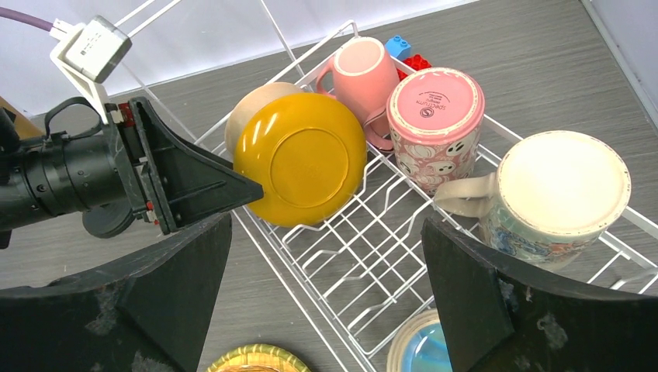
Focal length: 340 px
To tow the cream mug at pixel x=554, y=195 toward the nearer side edge of the picture, do you pull it left?
A) no
B) yes
A
Looking at this photo directly, which side of the picture is the pink patterned mug at pixel x=434, y=108 on, left or right?
A) right
B) left
A
Someone who gets it right says the pink patterned mug at pixel x=434, y=108 is on which side of the gripper in the camera view, right or left?
A) right
B) left
A
Is nudging the cream mug at pixel x=554, y=195 to the right in the camera frame the way to close the gap between it and the gripper?
A) yes
B) no
B
